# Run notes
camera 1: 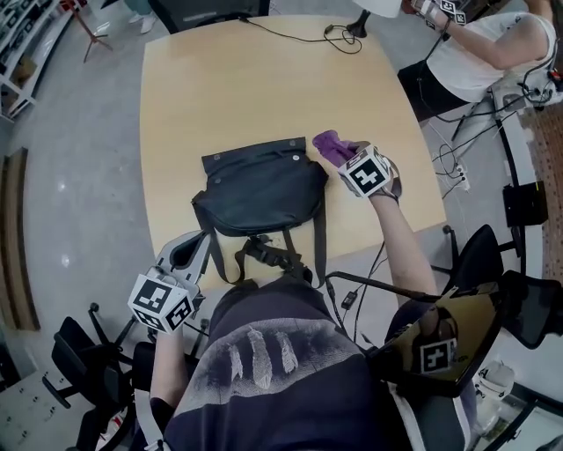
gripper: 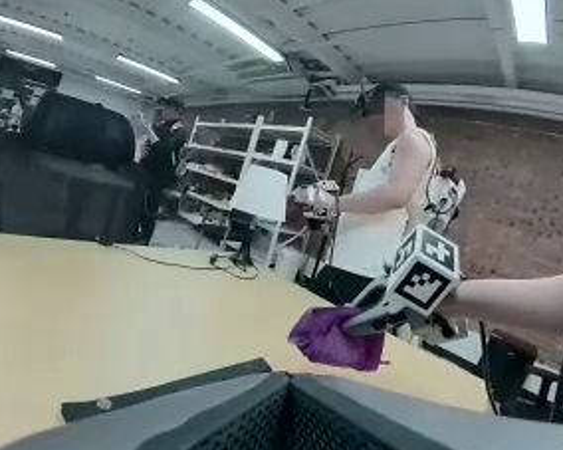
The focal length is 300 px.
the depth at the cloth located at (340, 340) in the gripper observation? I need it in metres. 0.45 m
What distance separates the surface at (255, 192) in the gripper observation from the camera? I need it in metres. 1.07 m
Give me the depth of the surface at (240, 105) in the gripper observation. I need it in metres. 5.00 m
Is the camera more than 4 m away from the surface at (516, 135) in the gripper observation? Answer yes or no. no
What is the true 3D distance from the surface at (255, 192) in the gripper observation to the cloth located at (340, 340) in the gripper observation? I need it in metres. 0.72 m
